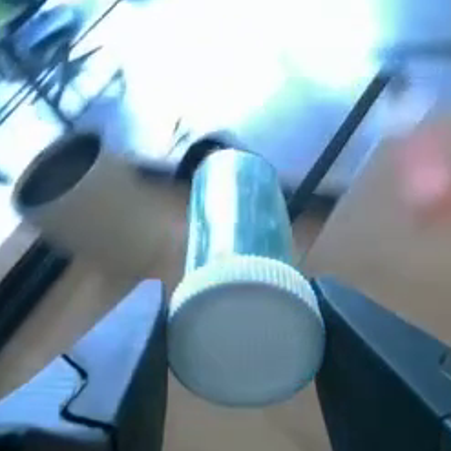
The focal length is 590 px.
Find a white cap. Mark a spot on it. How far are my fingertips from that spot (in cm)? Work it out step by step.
Where the fingertips would meet: pixel (245, 303), depth ≈ 10.9 cm
White cap: pixel (245, 329), depth ≈ 9.3 cm
Forward = object depth - fingertip depth = 9.3 - 10.9 = -1.6 cm
Right of the fingertips ≈ -0.2 cm
Down from the fingertips ≈ 0.1 cm
Distance = √(forward² + right² + down²) = √((-1.6)² + (-0.2)² + 0.1²) = 1.6 cm
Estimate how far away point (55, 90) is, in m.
3.12
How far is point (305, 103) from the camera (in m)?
2.28
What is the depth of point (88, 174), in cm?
59.3
